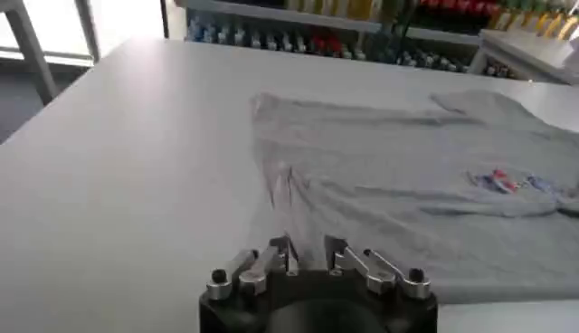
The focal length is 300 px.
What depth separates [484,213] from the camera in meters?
0.338

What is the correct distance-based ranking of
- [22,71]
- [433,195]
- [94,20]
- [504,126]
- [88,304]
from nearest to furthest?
[88,304] → [433,195] → [504,126] → [94,20] → [22,71]

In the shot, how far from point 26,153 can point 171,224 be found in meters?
0.187

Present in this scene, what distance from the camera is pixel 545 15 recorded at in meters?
1.374

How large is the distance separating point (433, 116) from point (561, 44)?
113.2cm

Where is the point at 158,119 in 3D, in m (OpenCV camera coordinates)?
(-0.173, -0.066, 0.390)

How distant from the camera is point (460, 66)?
1498 mm

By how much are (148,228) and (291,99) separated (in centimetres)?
30.7

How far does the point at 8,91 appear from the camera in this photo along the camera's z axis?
1.810 m

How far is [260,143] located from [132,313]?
0.760 ft

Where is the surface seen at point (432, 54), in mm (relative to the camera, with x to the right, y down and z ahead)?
(731, -593, 1522)

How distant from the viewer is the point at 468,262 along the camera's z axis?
275mm

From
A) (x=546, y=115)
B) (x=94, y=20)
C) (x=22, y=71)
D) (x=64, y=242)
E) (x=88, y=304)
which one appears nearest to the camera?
(x=88, y=304)

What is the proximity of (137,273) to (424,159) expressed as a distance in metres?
0.362

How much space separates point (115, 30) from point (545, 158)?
216.3 cm

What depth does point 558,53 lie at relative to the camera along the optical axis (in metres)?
1.058

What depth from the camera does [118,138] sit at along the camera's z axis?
349mm

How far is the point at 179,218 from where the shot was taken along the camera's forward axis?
0.273 meters

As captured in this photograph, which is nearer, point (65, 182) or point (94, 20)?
point (65, 182)

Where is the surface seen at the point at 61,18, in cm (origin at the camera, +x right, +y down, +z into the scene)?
(-136.5, -90.7, 177.0)

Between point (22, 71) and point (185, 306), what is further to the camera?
point (22, 71)

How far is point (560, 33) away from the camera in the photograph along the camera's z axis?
142.7cm
